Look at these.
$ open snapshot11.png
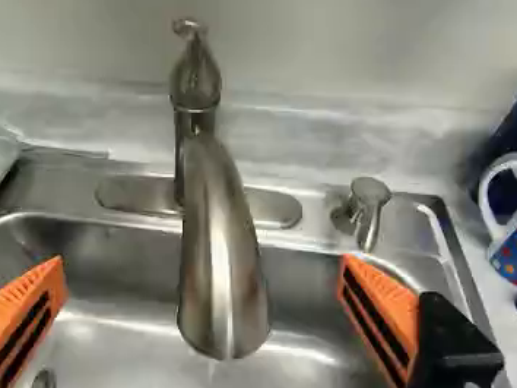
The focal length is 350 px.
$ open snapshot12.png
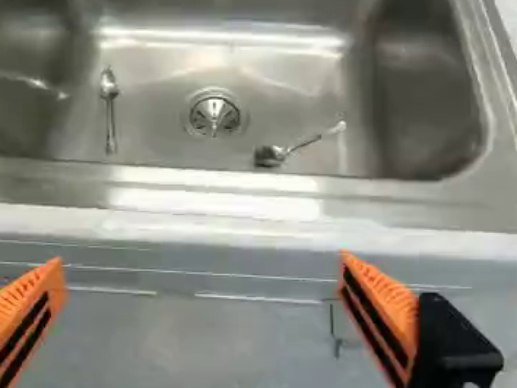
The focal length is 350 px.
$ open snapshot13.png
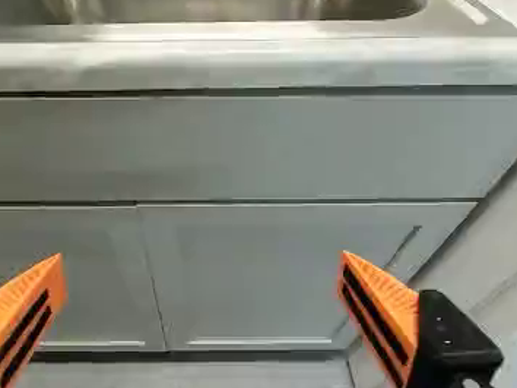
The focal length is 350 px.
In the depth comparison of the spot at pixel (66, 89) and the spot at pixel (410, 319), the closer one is the spot at pixel (410, 319).
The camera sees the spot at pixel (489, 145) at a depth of 43.7 cm.
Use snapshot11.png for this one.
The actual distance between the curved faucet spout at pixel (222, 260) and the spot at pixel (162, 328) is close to 40.9 cm.
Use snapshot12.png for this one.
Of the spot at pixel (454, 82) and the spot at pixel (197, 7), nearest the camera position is the spot at pixel (454, 82).
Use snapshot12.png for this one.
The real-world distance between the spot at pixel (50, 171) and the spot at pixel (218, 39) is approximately 43.4 cm.
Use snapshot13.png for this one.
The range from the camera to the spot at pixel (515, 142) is 43.9 cm.
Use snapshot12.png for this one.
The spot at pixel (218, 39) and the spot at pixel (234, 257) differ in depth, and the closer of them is the spot at pixel (234, 257).
